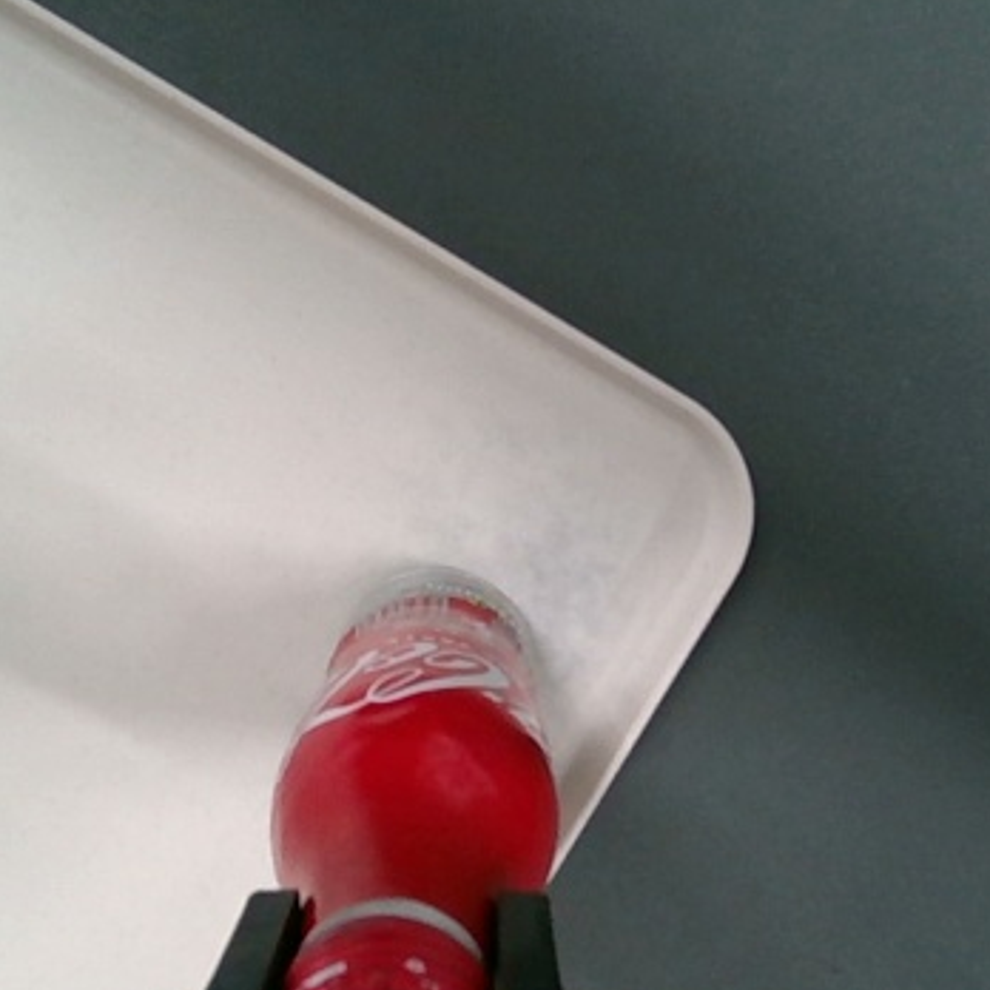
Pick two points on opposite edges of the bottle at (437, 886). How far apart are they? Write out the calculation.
Actual span ≈ 3.7 cm
Edge pixels: (287, 885), (541, 887)
Span in the image = √((541 − 287)² + (887 − 885)²) = 254 px
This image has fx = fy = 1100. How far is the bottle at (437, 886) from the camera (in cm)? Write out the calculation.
Depth = focal length × actual span ÷ span in the image = 1100 × 3.7 ÷ 254 = 16.0 cm
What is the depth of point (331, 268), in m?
0.295
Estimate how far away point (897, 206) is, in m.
0.302
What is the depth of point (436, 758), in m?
0.170
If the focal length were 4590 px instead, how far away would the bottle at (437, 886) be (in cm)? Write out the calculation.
Depth = focal length × actual span ÷ span in the image = 4590 × 3.7 ÷ 254 = 66.9 cm
